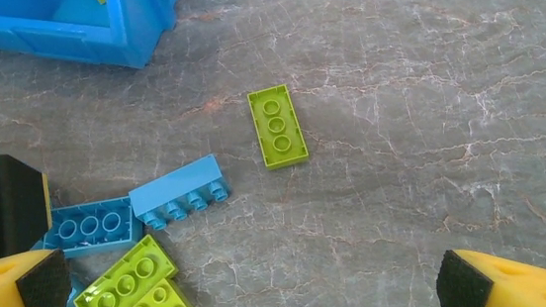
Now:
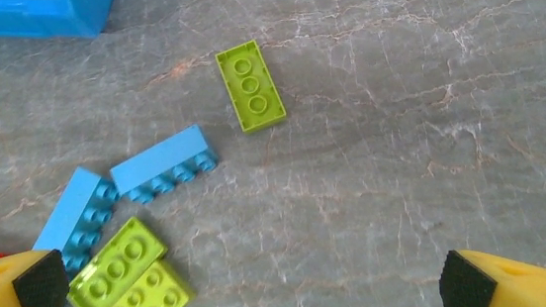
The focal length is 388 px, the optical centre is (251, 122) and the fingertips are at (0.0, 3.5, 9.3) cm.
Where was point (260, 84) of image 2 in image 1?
[286, 125]
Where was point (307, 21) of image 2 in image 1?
[335, 73]
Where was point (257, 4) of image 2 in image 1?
[291, 54]
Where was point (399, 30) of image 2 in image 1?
[422, 89]
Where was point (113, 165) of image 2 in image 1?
[138, 186]
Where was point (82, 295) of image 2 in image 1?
out of view
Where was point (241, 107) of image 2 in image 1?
[266, 144]
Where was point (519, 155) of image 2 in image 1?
[539, 220]
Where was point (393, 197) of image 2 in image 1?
[407, 247]
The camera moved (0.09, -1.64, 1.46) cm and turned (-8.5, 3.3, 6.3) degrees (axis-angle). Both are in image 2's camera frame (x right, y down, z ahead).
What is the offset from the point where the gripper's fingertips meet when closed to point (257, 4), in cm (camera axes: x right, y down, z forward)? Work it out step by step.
Same point in image 1: (291, 54)
Lens distortion: small
Corrected for the turn = (291, 54) rotated by (8.5, -3.3, -6.3) degrees = (258, -10)
Parallax in y = -10 − 4 = -14 px
Pixels from centre = -10 − 122 = -132 px
Depth = (focal length × move down − pixels from centre × move ahead) ÷ parallax = (388 × (-1.64) − (-132) × 1.46) ÷ (-14) = (-636.32 − (-192.72)) ÷ (-14) = -443.6 ÷ (-14) = 31.7 cm
Right of the camera = (x − centre x) × depth ÷ focal length = (257 − 251) × 31.7 ÷ 388 = 0.5 cm
Down from the camera = (y − centre y) × depth ÷ focal length = (4 − 122) × 31.7 ÷ 388 = -9.6 cm
Offset = (right, down, depth) − fingertips = (0.5, -9.6, 31.7) − (0.0, 3.5, 9.3) = (0.5, -13.1, 22.4) cm
Between the fingers? no
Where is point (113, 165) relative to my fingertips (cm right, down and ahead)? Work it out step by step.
Same point in image 1: (138, 186)
Lens distortion: small
Corrected for the turn = (138, 186) rotated by (8.5, -3.3, -6.3) degrees = (120, 142)
Parallax in y = 142 − 165 = -23 px
Pixels from centre = 142 − 122 = 20 px
Depth = (focal length × move down − pixels from centre × move ahead) ÷ parallax = (388 × (-1.64) − 20 × 1.46) ÷ (-23) = (-636.32 − 29.2) ÷ (-23) = -665.52 ÷ (-23) = 28.9 cm
Right of the camera = (x − centre x) × depth ÷ focal length = (113 − 251) × 28.9 ÷ 388 = -10.3 cm
Down from the camera = (y − centre y) × depth ÷ focal length = (165 − 122) × 28.9 ÷ 388 = 3.2 cm
Offset = (right, down, depth) − fingertips = (-10.3, 3.2, 28.9) − (0.0, 3.5, 9.3) = (-10.3, -0.3, 19.6) cm
Between the fingers? no
